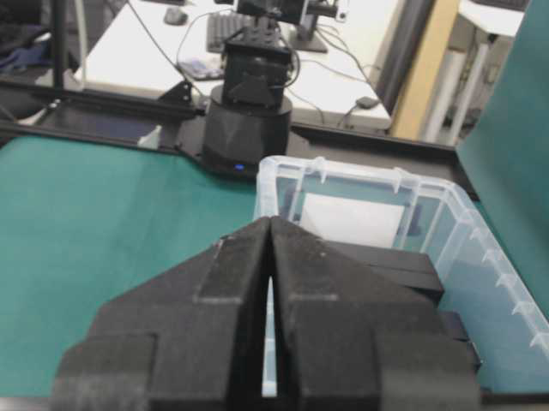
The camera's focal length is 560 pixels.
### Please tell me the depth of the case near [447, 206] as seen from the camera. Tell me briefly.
Looks like 49.9 cm.

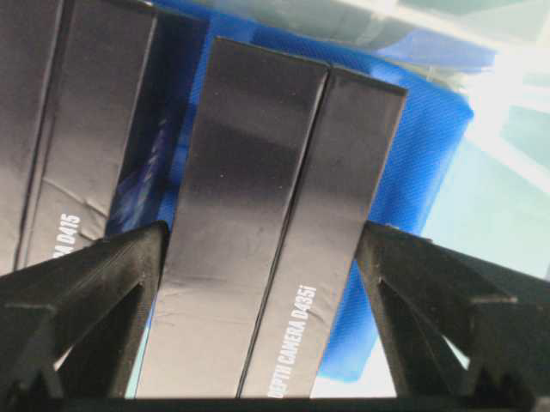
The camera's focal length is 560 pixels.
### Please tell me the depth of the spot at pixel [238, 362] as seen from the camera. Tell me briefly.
Looks like 16.0 cm.

